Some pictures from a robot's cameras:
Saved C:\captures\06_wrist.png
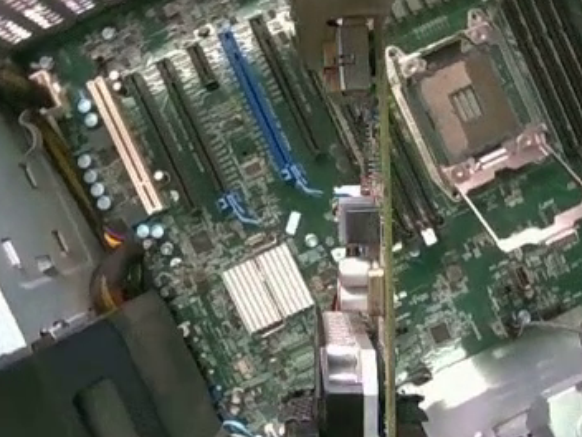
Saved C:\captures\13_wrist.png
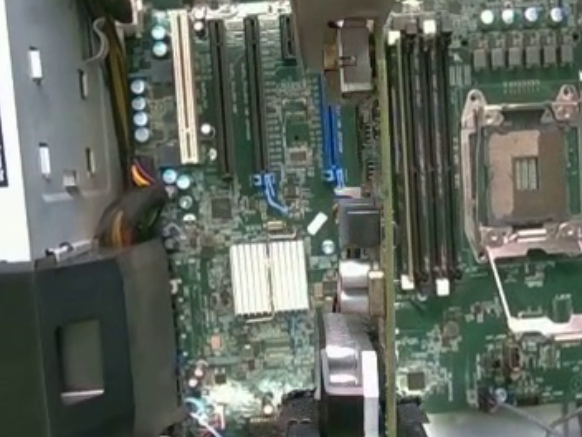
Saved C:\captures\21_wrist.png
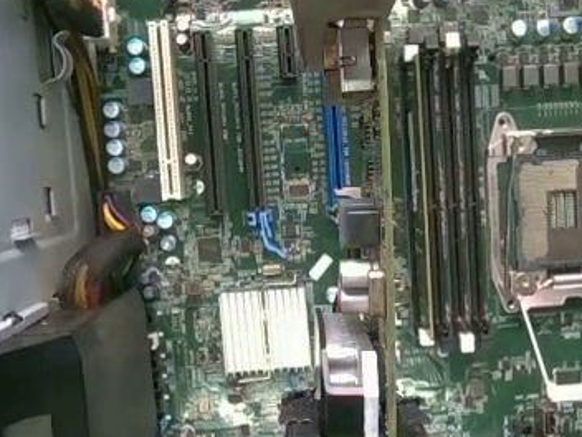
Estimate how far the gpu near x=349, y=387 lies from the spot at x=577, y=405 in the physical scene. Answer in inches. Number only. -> 10.3
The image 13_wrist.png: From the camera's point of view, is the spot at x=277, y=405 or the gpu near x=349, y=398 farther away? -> spot at x=277, y=405
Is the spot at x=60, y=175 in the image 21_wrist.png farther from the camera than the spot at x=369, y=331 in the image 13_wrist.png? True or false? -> true
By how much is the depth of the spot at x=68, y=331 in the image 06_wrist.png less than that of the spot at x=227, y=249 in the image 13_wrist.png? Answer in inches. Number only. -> 3.9
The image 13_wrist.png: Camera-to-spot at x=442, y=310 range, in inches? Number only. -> 15.4
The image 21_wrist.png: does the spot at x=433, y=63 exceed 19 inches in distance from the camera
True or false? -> false
